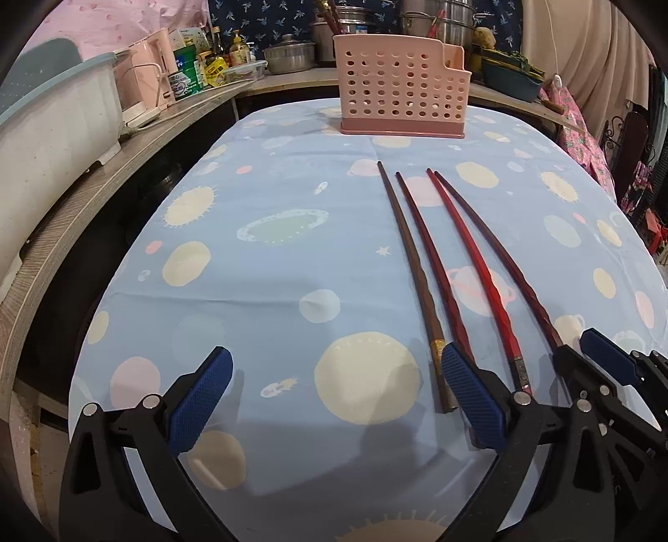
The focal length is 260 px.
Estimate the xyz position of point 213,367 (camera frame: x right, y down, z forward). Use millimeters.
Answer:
(-49, 39, 90)

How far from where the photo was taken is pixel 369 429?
0.105 meters

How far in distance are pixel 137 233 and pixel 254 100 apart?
0.462 m

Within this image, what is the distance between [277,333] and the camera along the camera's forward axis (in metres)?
0.142

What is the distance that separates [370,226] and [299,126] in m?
0.261

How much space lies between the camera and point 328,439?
10.3 cm

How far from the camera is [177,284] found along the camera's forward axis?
16.9cm

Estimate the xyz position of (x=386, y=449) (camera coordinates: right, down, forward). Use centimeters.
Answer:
(2.4, 8.4, 9.7)

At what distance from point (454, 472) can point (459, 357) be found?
6.3cm

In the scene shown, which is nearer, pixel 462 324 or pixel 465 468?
pixel 465 468

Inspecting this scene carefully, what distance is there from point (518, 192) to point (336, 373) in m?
0.256

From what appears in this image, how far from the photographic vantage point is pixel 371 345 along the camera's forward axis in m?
0.133

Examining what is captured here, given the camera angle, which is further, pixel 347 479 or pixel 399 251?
pixel 399 251

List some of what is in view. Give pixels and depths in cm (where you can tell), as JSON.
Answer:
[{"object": "pink utensil holder", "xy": [397, 92], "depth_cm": 26.7}, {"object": "wooden counter", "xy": [84, 188]}, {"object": "white dish rack", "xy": [54, 138]}, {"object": "pale blue tablecloth", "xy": [272, 292], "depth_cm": 16.0}]

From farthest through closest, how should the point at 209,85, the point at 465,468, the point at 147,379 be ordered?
the point at 209,85 > the point at 147,379 > the point at 465,468

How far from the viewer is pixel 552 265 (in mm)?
153

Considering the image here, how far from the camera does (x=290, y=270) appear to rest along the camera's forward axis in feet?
0.557

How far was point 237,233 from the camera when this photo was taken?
0.199 metres
